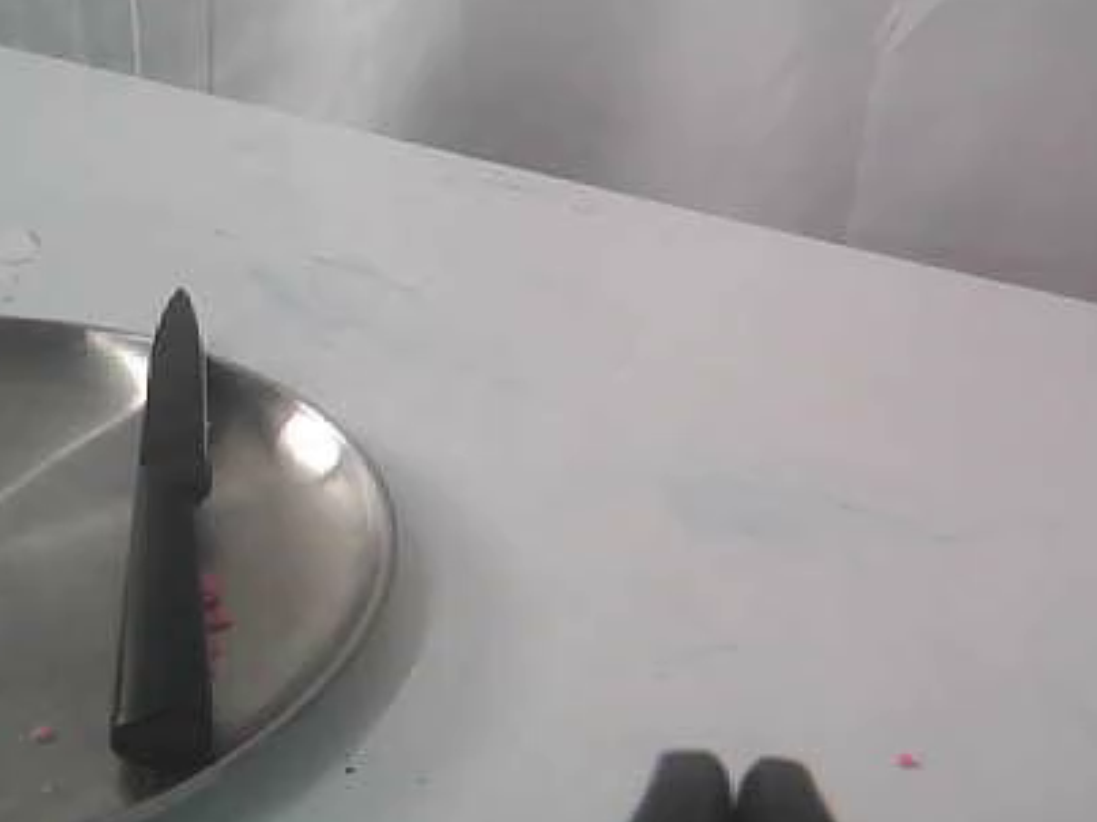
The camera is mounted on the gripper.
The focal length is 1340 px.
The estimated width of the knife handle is 0.020 m.
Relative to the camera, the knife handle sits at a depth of 0.334 m.
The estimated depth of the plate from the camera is 0.445 m.
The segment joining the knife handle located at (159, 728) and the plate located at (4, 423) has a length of 0.170 m.
